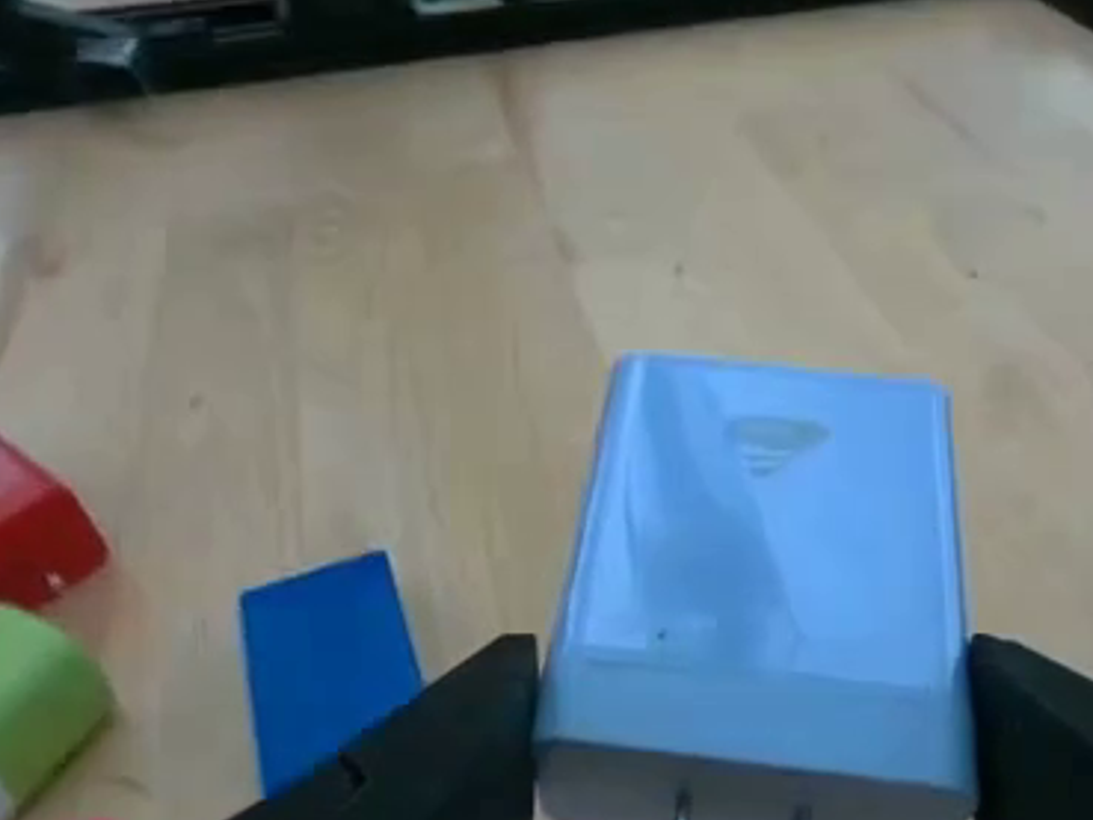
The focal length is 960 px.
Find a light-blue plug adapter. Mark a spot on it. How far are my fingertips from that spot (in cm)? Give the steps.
Where the fingertips would meet: at (743, 668), depth ~ 10.9 cm
Light-blue plug adapter: at (768, 599), depth ~ 10.2 cm
Forward = object depth - fingertip depth = 10.2 - 10.9 = -0.7 cm
Right of the fingertips ~ 0.2 cm
Down from the fingertips ~ -0.8 cm
Total distance = sqrt(forward**2 + right**2 + down**2) = sqrt((-0.7)**2 + 0.2**2 + (-0.8)**2) = 1.1 cm
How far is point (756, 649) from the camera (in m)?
0.098
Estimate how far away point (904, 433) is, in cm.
11.7
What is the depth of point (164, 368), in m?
0.302
